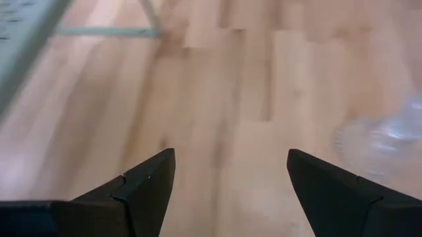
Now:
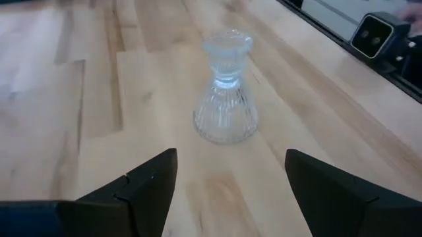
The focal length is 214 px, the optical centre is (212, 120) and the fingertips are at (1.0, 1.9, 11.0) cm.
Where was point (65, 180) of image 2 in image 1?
[224, 149]
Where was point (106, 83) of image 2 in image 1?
[261, 63]
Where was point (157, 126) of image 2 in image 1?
[301, 129]
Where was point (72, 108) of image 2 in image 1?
[231, 82]
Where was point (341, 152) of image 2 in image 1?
out of view
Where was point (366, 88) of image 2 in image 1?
out of view
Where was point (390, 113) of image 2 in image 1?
out of view
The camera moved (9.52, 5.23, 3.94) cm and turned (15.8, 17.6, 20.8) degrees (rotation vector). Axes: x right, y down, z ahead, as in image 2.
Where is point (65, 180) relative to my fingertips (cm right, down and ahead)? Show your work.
In image 1: (224, 149)
Lens distortion: small
Without the rotation = (224, 149) rotated by (-15.8, -17.6, -20.8) degrees = (179, 219)
Disparity in x = 179 - 65 = 114 px
Pixels from centre = 179 - 212 = -33 px
Depth = (focal length * move right - pixels from centre * move ahead) / disparity = (214 * 9.52 - (-33) * 3.94) / 114 = (2037.28 - (-130.02)) / 114 = 2167.3 / 114 = 19.0 cm
Right of the camera ~ -13.2 cm
Down from the camera ~ 5.4 cm
From the fingertips = (right, down, depth) - fingertips = (-13.2, 5.4, 19.0) - (1.0, 1.9, 11.0) = (-14.2, 3.5, 8.0) cm
Between the fingers? no
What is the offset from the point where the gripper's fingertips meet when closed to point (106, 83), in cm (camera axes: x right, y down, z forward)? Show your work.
In image 1: (261, 63)
Lens distortion: small
Without the rotation = (261, 63) rotated by (-15.8, -17.6, -20.8) degrees = (183, 122)
Disparity in x = 183 - 106 = 77 px
Pixels from centre = 183 - 212 = -29 px
Depth = (focal length * move right - pixels from centre * move ahead) / disparity = (214 * 9.52 - (-29) * 3.94) / 77 = (2037.28 - (-114.26)) / 77 = 2151.54 / 77 = 27.9 cm
Right of the camera ~ -14.0 cm
Down from the camera ~ -4.9 cm
From the fingertips = (right, down, depth) - fingertips = (-14.0, -4.9, 27.9) - (1.0, 1.9, 11.0) = (-15.0, -6.8, 16.9) cm
Between the fingers? no
